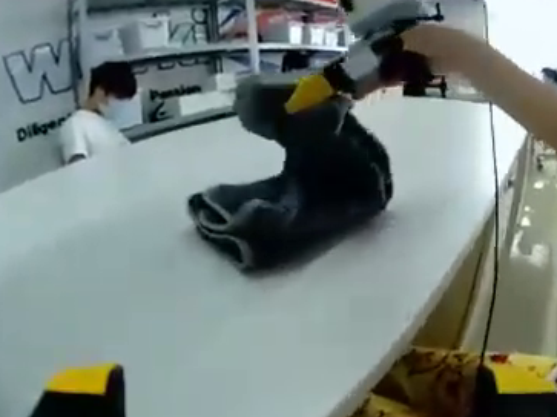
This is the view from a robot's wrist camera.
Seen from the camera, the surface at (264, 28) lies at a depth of 359.0 cm.
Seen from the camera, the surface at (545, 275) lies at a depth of 130.4 cm.
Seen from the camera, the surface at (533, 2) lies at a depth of 344.0 cm.
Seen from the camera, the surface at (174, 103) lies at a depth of 262.2 cm.
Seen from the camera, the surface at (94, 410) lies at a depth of 7.0 cm.
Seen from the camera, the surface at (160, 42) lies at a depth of 234.4 cm.
